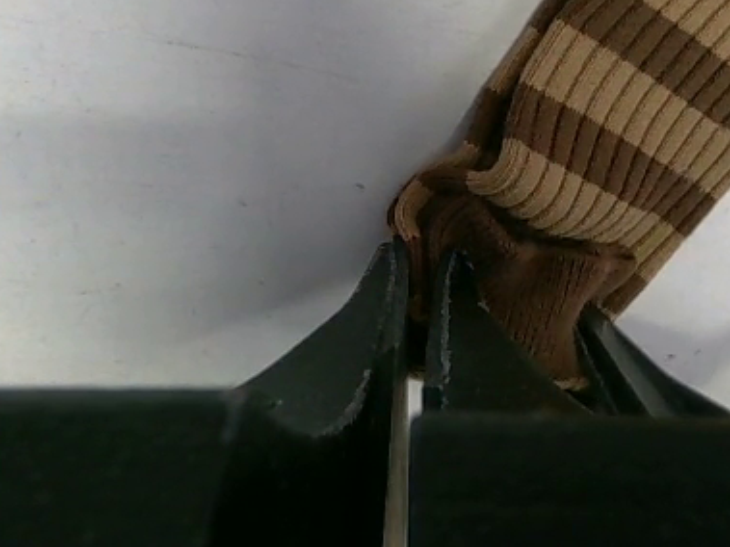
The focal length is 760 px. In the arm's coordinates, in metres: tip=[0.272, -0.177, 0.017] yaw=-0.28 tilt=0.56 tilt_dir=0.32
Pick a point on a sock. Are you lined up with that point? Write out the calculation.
Sock: at (663, 72)
Where the gripper would land: (414, 240)
Gap right in the image ≈ 0.053 m
Gap up in the image ≈ 0.030 m
Image right, in the arm's axes = (cos(yaw), sin(yaw)) = (cos(-0.28), sin(-0.28)) = (0.961, -0.276)
Image up, in the arm's axes = (-sin(yaw), cos(yaw)) = (0.276, 0.961)
Move = gap right × image right + gap up × image up = 0.053 × (0.961, -0.276) + 0.030 × (0.276, 0.961) = (0.059, 0.014) m
Target = tip + move = (0.272, -0.177) + (0.059, 0.014) = (0.331, -0.163) m
Length of the move = √(0.059² + 0.014²) = 0.061 m
Lined up (within 0.02 m)? 0.061 ≥ 0.02, so no
